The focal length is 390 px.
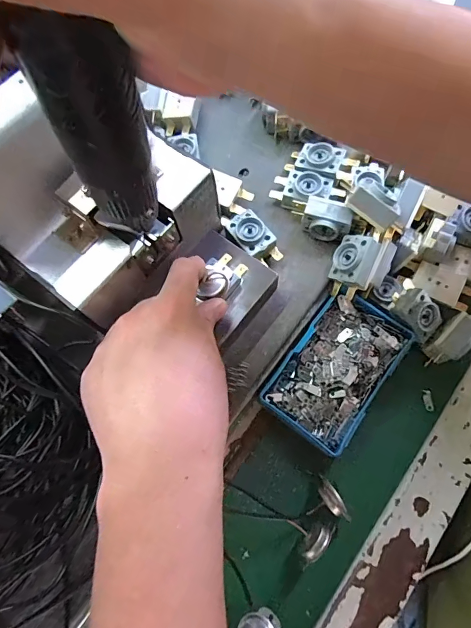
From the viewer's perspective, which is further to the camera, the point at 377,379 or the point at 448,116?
the point at 377,379

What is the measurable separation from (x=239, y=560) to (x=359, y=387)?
153 mm

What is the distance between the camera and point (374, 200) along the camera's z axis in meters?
0.284

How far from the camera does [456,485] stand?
28.6cm

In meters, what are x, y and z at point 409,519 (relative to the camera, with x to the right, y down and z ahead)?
(0.126, 0.149, 0.281)

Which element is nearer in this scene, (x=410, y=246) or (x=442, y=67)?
(x=442, y=67)

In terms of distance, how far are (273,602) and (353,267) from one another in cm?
24.6

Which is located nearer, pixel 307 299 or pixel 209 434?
pixel 209 434

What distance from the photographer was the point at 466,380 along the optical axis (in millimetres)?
312

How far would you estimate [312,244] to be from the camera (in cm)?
32.1

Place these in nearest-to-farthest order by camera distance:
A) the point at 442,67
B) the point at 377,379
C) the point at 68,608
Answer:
the point at 442,67
the point at 68,608
the point at 377,379

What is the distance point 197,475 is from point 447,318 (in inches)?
10.15

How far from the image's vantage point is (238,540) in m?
0.287

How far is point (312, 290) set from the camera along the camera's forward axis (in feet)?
1.010

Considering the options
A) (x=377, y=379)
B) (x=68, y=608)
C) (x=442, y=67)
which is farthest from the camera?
(x=377, y=379)

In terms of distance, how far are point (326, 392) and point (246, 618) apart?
0.157 meters

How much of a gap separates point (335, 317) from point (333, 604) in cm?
20.5

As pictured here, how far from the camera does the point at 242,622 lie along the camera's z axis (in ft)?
0.807

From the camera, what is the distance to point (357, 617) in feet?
0.860

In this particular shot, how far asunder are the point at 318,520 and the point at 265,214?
24.1 centimetres

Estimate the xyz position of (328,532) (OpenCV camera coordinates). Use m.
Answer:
(0.063, 0.149, 0.264)

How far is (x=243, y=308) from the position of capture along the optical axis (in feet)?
0.926

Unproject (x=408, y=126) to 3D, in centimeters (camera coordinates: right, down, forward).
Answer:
(7.9, -8.6, 17.8)
